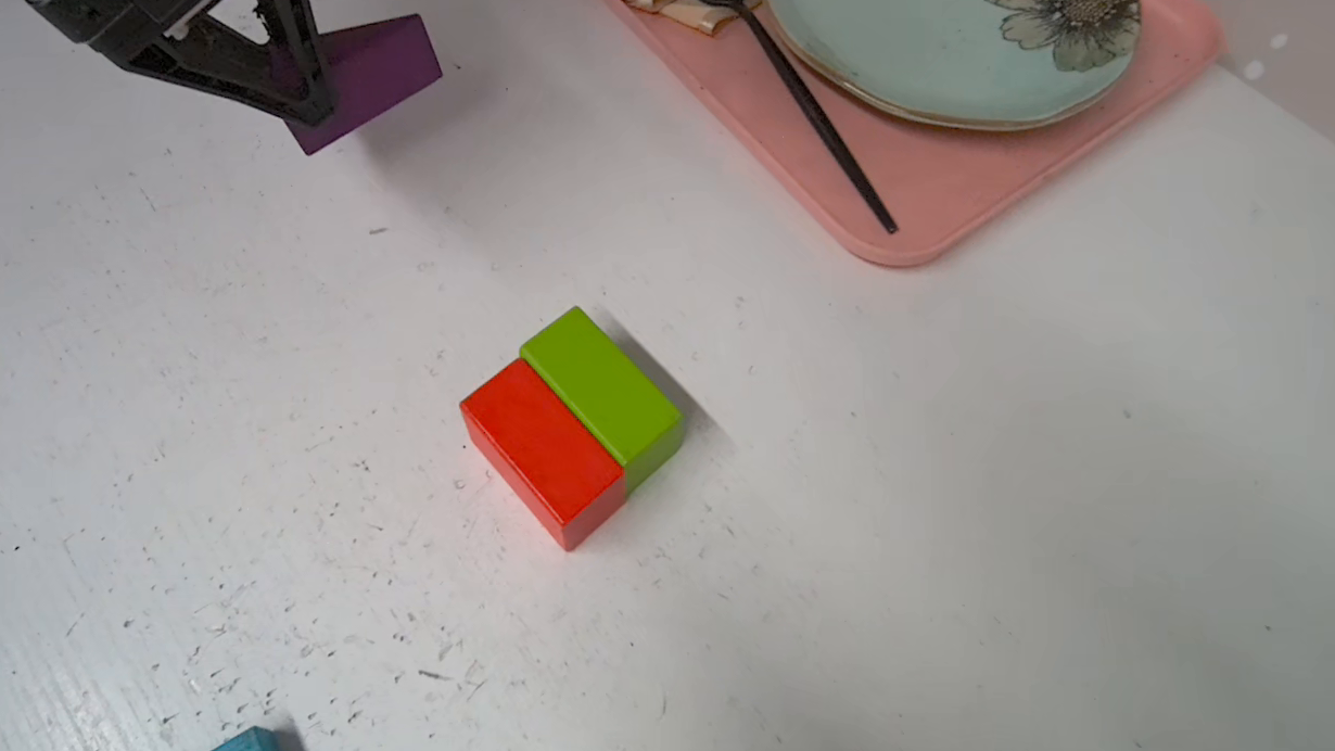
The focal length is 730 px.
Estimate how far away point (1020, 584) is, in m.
0.275
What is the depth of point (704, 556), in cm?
27.4
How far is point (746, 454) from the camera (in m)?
0.292
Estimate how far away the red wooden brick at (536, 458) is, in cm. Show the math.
True size ≈ 3.2 cm
Edges: (509, 483), (578, 421)
Apparent size = sqrt((578 - 509)^2 + (483 - 421)^2) = 93 px
Distance from the camera = focal length * true size / apparent size = 730 * 3.2 / 93 = 25.1 cm
